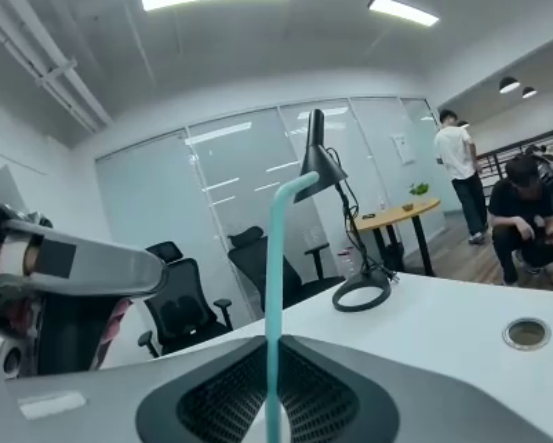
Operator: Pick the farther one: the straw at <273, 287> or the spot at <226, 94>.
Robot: The spot at <226, 94>.
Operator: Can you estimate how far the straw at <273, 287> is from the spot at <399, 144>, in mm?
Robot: 3459 mm.
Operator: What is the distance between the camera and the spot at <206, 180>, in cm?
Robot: 208.7 cm.
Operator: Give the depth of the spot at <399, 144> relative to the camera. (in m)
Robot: 2.782 m.
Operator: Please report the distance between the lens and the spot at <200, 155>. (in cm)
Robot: 209.7 cm.
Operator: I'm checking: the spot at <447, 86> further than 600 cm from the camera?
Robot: No.
